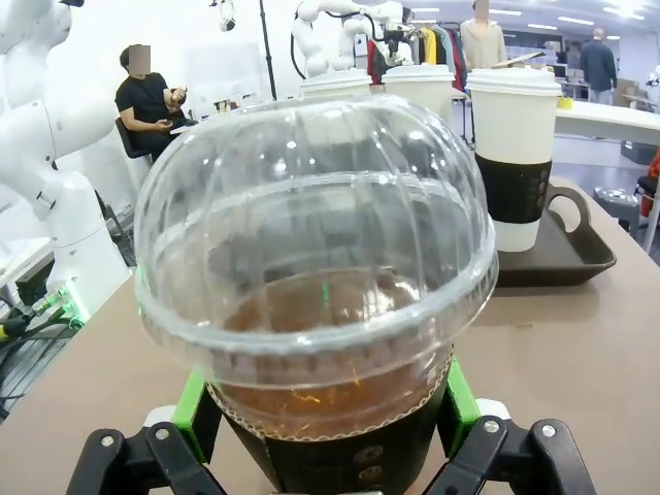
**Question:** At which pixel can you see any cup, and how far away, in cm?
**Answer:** (319, 309), 7 centimetres

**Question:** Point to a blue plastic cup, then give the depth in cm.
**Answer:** No blue plastic cup in this image

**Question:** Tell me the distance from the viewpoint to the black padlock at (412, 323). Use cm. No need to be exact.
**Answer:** Not in frame

